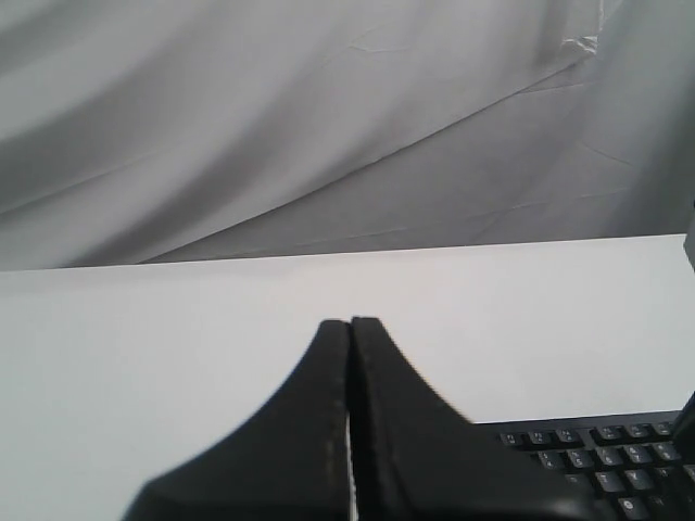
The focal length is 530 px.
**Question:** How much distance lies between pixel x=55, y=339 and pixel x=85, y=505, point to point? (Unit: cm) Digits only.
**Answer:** 14.9

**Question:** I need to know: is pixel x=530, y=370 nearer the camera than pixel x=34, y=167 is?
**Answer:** Yes.

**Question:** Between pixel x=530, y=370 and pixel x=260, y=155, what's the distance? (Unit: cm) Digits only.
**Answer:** 49.1

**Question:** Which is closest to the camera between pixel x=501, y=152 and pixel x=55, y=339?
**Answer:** pixel x=55, y=339

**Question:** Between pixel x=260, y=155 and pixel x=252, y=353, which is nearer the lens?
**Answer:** pixel x=252, y=353

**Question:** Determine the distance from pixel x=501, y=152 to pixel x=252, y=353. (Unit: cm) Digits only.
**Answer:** 47.7

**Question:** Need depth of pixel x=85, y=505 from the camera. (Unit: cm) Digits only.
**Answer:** 28.0

